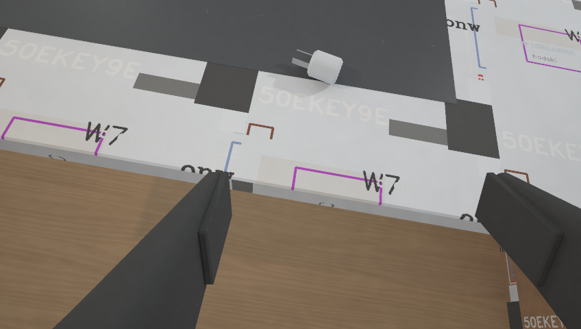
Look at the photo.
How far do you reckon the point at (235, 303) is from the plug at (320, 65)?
approximately 86 centimeters

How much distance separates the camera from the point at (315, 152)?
approximately 32 centimeters

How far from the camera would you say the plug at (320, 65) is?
approximately 34 centimeters

